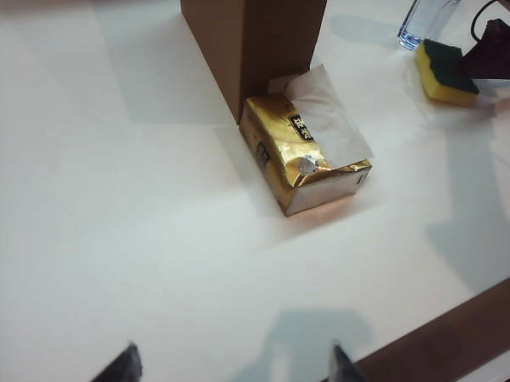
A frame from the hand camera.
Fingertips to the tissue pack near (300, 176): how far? 31.5 centimetres
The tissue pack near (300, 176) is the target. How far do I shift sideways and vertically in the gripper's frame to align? right: 3.5 centimetres / down: 8.8 centimetres
